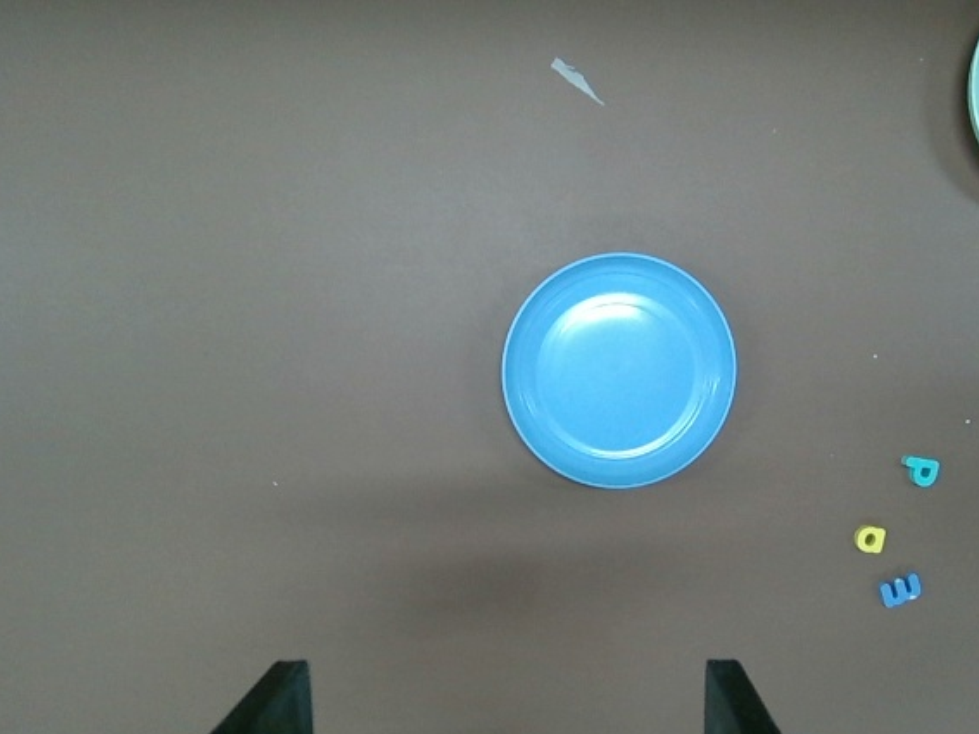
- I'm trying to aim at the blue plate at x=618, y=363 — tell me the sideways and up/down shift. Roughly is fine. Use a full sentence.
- The lateral and vertical move bringing the gripper in line with the blue plate at x=618, y=363 is 0.07 meters right and 0.08 meters up.
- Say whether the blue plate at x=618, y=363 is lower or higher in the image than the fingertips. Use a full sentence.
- In the image, the blue plate at x=618, y=363 appears higher than the fingertips.
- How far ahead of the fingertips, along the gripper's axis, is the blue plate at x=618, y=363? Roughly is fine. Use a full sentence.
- In the gripper's forward direction, the gap from the tips to the blue plate at x=618, y=363 measures 0.42 meters.
